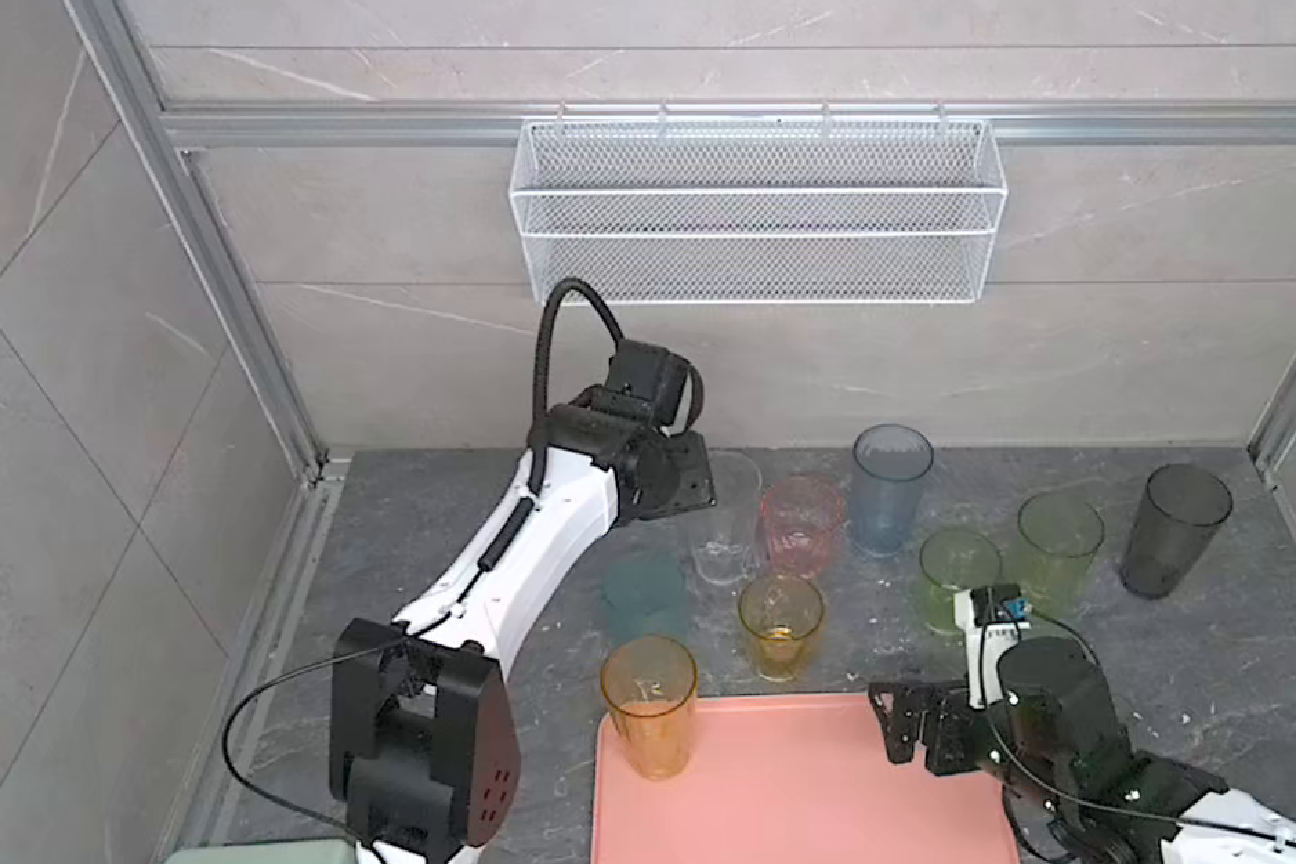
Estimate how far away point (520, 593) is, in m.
0.608
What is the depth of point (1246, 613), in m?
1.092
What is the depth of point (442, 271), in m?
1.071
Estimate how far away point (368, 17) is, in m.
0.878
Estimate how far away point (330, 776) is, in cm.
58.1
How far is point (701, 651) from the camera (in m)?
1.055
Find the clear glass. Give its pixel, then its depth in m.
(720, 564), 1.094 m
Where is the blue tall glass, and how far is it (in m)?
(890, 470), 1.034 m
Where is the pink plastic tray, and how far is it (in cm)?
(785, 825), 92.7 cm
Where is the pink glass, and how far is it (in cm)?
(802, 517), 110.9 cm
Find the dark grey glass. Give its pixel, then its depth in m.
(1184, 506), 1.005 m
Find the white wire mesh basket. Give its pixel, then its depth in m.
(661, 228), 0.958 m
